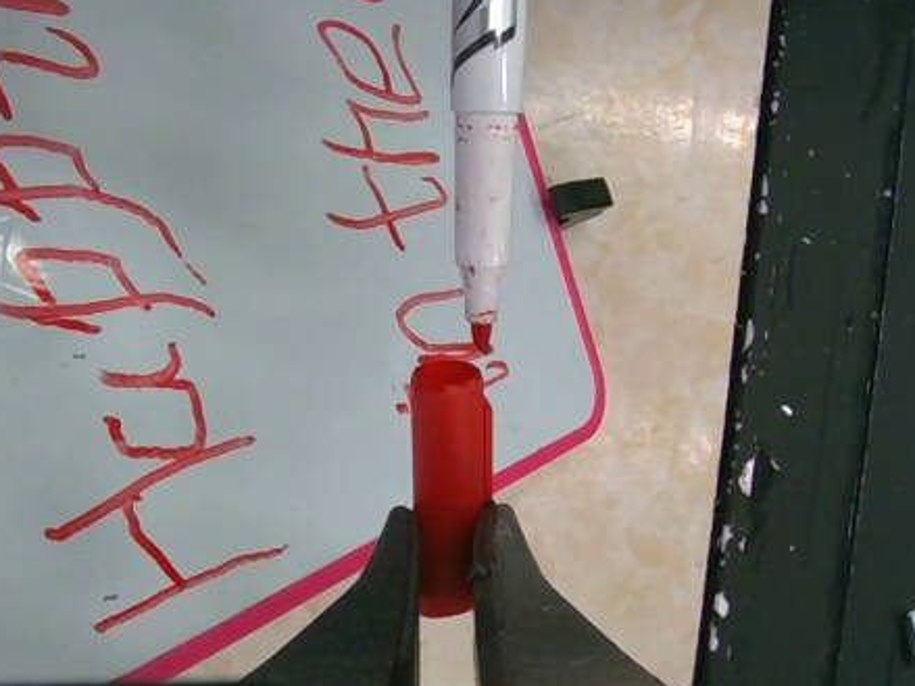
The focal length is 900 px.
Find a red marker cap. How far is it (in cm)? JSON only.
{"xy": [451, 474], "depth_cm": 13.7}
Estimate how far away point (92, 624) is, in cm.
20.2
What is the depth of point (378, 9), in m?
0.317
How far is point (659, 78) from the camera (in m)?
0.405
